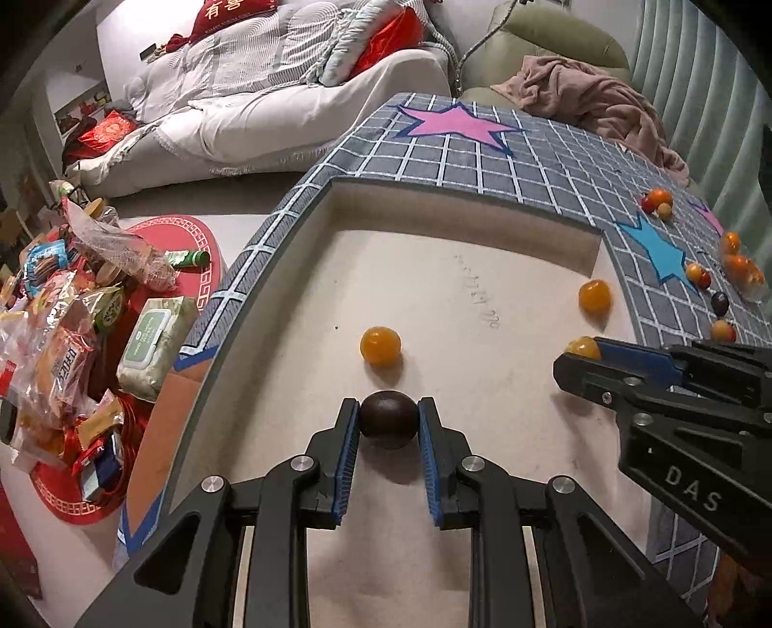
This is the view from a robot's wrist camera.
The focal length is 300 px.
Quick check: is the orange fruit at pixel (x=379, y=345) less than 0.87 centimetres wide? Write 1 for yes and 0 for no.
0

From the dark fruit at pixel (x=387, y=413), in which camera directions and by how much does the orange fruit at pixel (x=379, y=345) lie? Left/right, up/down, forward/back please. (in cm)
0.4 centimetres left; 2.4 centimetres up; 2.7 centimetres forward

